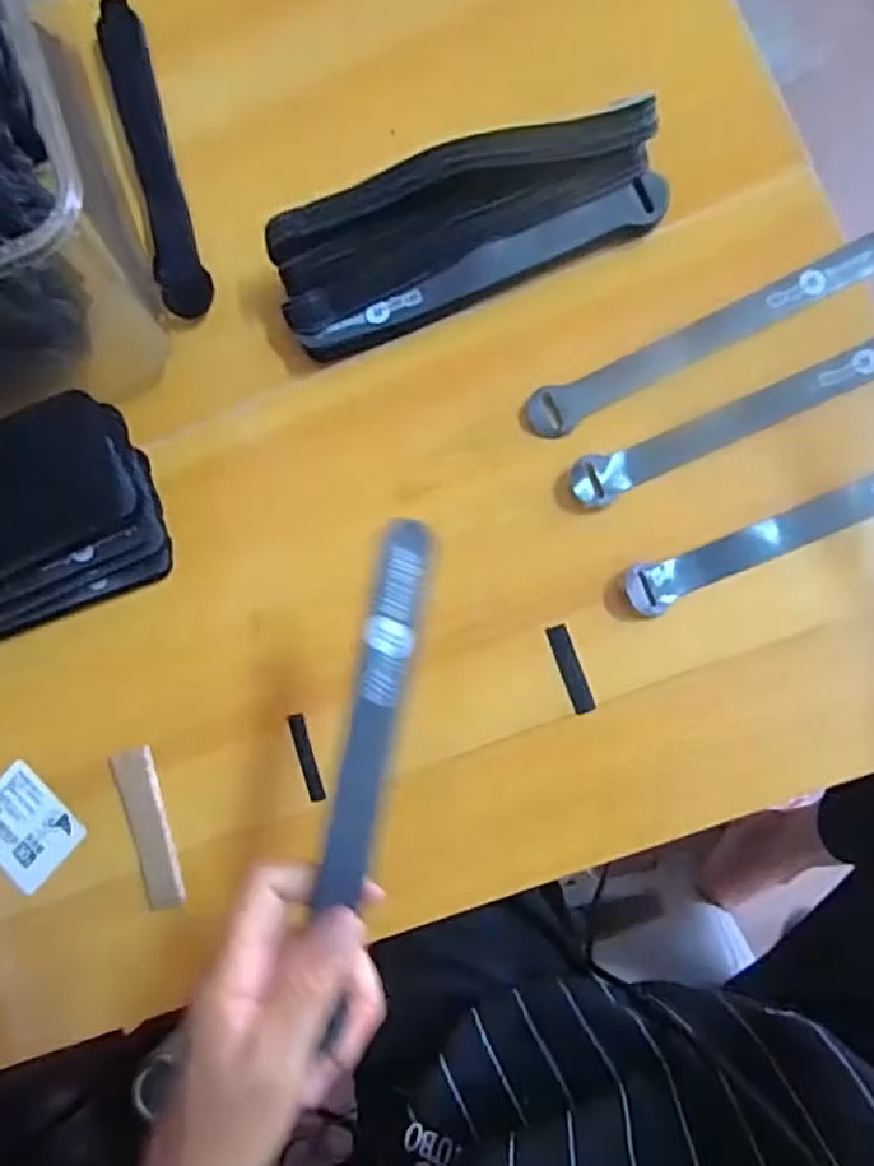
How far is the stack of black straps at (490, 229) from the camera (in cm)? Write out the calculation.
Edges: (283, 297), (653, 139)
True span ≈ 20.8 cm
Span in the image = √((653 − 283)² + (297 − 139)²) = 402 px
Focal length ≈ 760 px
Depth = focal length × true span ÷ span in the image = 760 × 20.8 ÷ 402 = 39.3 cm
